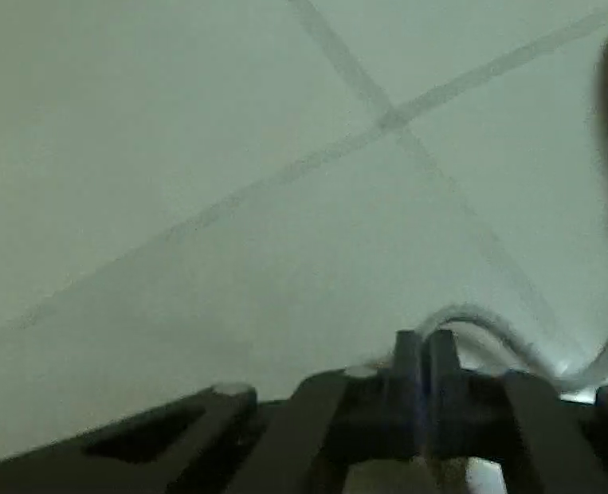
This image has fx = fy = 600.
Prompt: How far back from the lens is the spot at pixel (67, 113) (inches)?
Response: 10.4

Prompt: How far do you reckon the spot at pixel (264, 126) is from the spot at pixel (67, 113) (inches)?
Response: 3.9

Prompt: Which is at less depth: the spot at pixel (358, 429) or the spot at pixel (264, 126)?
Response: spot at pixel (358, 429)

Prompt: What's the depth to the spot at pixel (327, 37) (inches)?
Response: 10.6

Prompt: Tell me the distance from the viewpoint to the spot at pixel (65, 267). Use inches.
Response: 9.2

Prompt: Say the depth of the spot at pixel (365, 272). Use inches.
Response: 8.7

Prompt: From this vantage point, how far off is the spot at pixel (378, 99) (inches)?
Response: 9.9

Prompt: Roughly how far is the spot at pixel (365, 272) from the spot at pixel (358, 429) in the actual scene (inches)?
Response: 5.1

